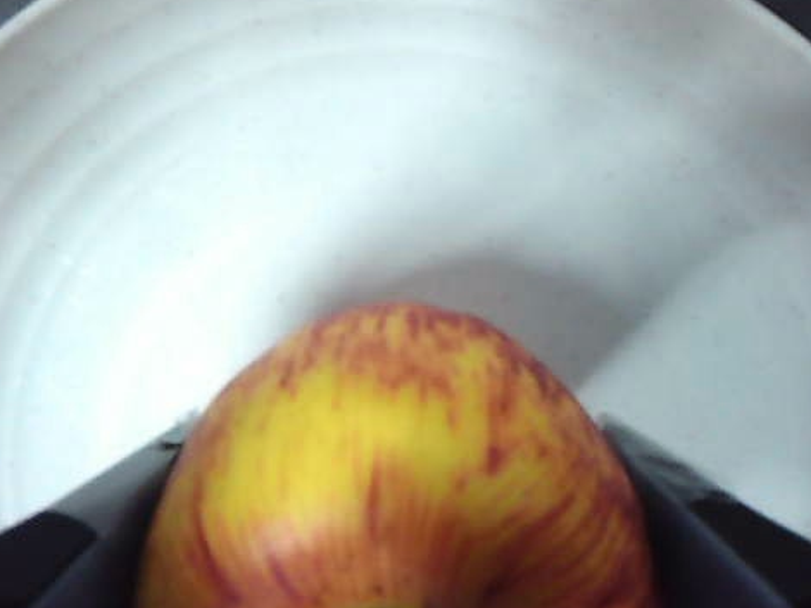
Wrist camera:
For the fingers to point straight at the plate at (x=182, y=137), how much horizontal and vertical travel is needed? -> Left 37 mm, up 49 mm.
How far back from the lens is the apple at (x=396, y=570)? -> 78 mm.
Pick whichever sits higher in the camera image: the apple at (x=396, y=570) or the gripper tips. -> The gripper tips.
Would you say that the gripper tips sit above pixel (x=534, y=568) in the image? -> Yes.
